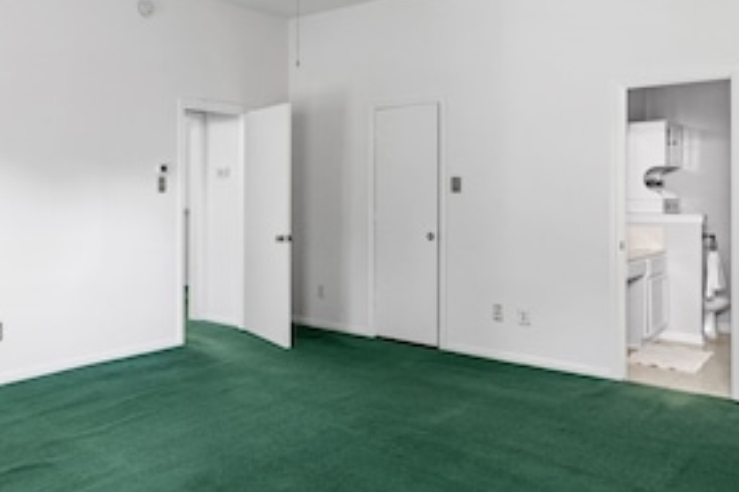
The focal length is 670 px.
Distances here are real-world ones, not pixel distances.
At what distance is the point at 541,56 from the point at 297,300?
10.1 ft

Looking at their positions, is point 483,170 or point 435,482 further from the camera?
point 483,170

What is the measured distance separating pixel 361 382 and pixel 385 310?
1.44m

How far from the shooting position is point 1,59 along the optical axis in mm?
4039

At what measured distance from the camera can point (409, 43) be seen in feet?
19.4

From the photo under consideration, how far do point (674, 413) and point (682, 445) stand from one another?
560mm

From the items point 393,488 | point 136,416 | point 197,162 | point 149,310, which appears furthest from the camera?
point 197,162

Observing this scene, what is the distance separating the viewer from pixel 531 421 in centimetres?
430

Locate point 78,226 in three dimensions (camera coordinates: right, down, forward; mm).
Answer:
(-2169, -141, 4637)

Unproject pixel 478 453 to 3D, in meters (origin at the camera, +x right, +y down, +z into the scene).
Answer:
(0.48, 1.03, 3.75)

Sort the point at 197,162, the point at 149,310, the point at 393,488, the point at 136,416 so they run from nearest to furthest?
the point at 393,488
the point at 136,416
the point at 149,310
the point at 197,162

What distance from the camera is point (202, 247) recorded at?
6.66m

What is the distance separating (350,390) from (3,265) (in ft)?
8.17

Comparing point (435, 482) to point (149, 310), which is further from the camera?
point (149, 310)

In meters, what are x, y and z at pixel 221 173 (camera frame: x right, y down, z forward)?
(-1.49, -0.72, 6.41)

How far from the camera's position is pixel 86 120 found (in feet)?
15.2

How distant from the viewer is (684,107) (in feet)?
25.9

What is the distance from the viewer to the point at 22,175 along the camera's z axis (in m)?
4.23

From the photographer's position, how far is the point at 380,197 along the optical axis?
6.20 metres

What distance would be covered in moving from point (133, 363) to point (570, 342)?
3.21m

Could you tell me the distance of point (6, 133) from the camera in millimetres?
4107

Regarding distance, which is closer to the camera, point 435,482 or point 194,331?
point 435,482

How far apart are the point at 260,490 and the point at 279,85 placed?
433 centimetres
